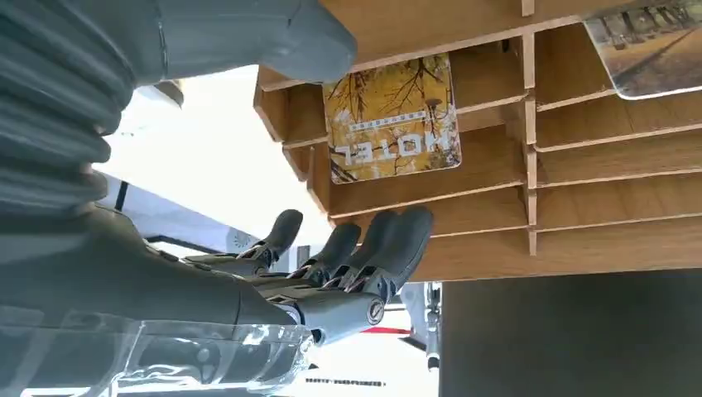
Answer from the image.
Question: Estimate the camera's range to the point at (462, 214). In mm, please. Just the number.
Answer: 198

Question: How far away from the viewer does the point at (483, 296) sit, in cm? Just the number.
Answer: 21.1

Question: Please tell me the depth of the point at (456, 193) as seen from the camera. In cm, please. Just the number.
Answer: 17.5

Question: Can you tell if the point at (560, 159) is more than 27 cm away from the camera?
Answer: no

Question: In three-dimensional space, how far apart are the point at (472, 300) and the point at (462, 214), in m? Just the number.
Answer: 0.055

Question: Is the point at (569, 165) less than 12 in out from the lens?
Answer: yes

